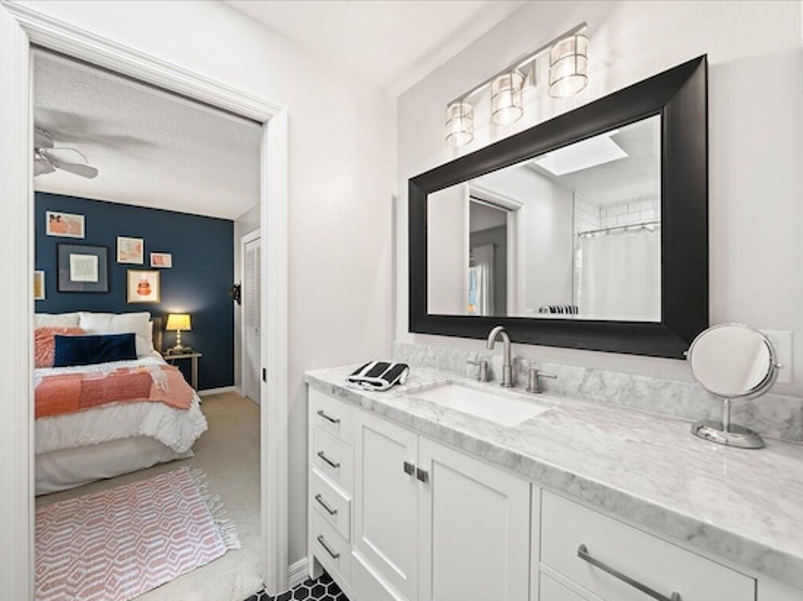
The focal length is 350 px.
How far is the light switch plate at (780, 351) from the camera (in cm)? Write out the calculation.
Edge pixels: (777, 329), (777, 383)
Physical size ≈ 13.2 cm
Size in pixels = 383 − 329 = 54 px
Depth = focal length × physical size / size in pixels = 350 × 13.2 / 54 = 85.6 cm
